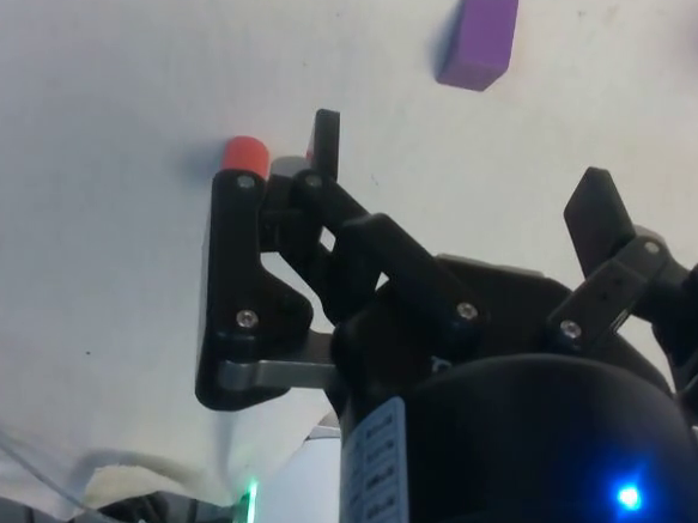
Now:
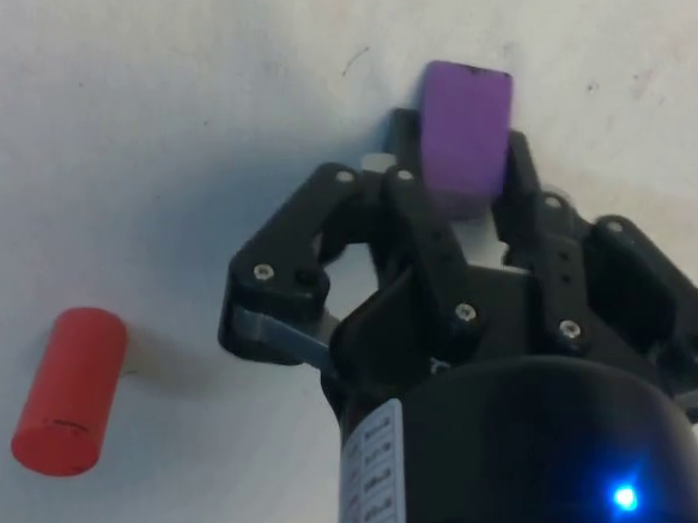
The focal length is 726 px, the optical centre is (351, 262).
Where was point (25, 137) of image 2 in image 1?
[234, 17]
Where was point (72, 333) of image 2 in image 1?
[242, 149]
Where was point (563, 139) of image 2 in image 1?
[561, 46]
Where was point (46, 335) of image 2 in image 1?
[217, 154]
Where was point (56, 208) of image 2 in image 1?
[242, 66]
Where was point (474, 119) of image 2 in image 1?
[508, 26]
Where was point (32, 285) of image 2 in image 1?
[216, 118]
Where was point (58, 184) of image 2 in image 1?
[247, 50]
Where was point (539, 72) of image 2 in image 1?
[549, 0]
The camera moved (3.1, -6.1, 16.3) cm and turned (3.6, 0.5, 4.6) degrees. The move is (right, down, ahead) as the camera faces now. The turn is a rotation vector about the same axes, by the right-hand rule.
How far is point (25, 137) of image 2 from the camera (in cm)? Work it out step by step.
In image 1: (234, 17)
Lens distortion: small
With the camera's turn undone = (234, 17) rotated by (-3.6, -0.5, -4.6) degrees = (213, 77)
Parallax in x = 213 - 25 = 188 px
Pixels from centre = 213 - 351 = -138 px
Depth = (focal length * move right - pixels from centre * move ahead) / parallax = (726 * 3.1 - (-138) * 16.3) / 188 = (2250.6 - (-2249.4)) / 188 = 4500 / 188 = 23.9 cm
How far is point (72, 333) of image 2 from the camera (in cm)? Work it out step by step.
In image 1: (242, 149)
Lens distortion: small
With the camera's turn undone = (242, 149) rotated by (-3.6, -0.5, -4.6) degrees = (230, 204)
Parallax in x = 230 - 72 = 158 px
Pixels from centre = 230 - 351 = -121 px
Depth = (focal length * move right - pixels from centre * move ahead) / parallax = (726 * 3.1 - (-121) * 16.3) / 158 = (2250.6 - (-1972.3)) / 158 = 4222.9 / 158 = 26.7 cm
